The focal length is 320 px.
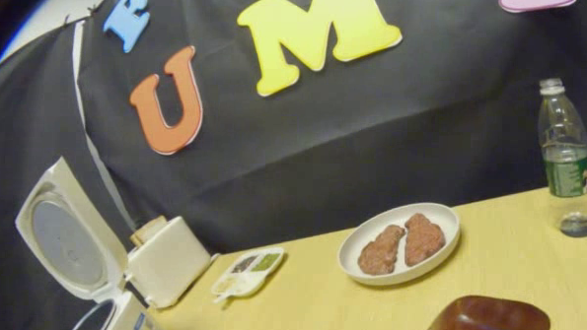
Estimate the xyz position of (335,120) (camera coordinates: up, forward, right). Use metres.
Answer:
(0.106, 0.669, 0.085)

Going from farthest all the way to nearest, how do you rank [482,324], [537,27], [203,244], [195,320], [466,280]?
[203,244] → [195,320] → [537,27] → [466,280] → [482,324]

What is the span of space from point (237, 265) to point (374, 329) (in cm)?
44.7

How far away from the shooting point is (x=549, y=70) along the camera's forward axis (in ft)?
1.42

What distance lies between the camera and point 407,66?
0.57m

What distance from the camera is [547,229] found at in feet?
1.00

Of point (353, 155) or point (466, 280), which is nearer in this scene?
point (466, 280)

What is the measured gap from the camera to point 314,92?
0.69 m

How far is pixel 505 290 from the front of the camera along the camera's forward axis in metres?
0.25

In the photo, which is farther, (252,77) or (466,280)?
(252,77)

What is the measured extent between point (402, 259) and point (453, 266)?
84 millimetres

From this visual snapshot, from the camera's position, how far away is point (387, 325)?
30.1 centimetres

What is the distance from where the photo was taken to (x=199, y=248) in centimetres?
82.3

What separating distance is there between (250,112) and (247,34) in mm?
232

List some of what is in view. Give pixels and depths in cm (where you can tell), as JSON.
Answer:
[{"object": "plate", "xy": [401, 244], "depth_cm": 45.3}, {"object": "water bottle", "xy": [565, 150]}]

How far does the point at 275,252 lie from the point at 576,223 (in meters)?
0.56

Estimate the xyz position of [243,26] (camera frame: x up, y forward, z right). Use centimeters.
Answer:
(40.4, 75.2, -16.9)

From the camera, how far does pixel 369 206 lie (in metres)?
0.67
